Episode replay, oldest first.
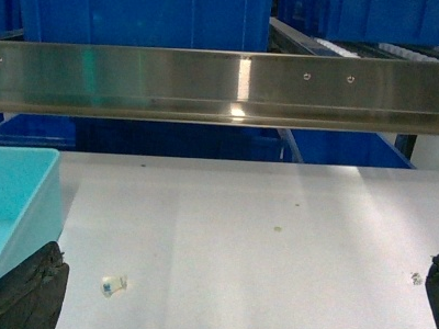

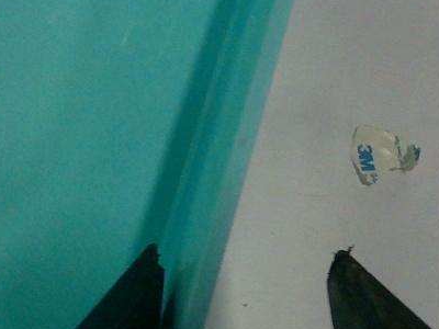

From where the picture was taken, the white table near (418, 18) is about 20.5 cm away.
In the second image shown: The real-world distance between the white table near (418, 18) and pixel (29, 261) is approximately 19.9 cm.
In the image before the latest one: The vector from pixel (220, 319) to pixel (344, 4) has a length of 83.8 cm.
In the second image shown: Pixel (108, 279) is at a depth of 16.5 cm.
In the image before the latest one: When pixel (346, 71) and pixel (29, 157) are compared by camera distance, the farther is pixel (346, 71).
